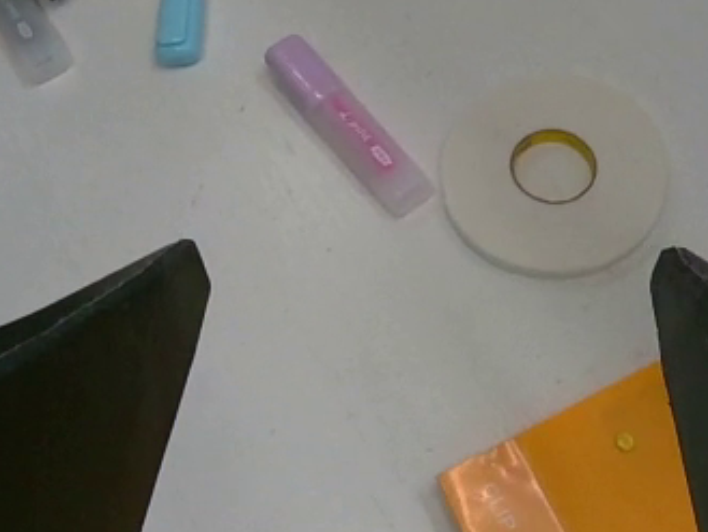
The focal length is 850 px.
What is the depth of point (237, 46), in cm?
46.3
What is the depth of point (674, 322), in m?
0.138
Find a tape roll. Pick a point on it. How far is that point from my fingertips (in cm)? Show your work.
Where the fingertips would meet: at (427, 268), depth ≈ 14.9 cm
Tape roll: at (554, 173), depth ≈ 41.2 cm
Ahead = object depth − fingertip depth = 41.2 − 14.9 = 26.3 cm
Right of the fingertips ≈ 5.1 cm
Down from the fingertips ≈ -1.7 cm
Total distance = √(ahead² + right² + down²) = √(26.3² + 5.1² + (-1.7)²) = 26.8 cm
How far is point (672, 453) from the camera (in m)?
0.337
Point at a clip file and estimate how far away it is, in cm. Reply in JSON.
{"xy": [678, 528], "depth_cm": 32.3}
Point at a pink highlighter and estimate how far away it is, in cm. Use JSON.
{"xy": [349, 126], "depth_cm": 41.6}
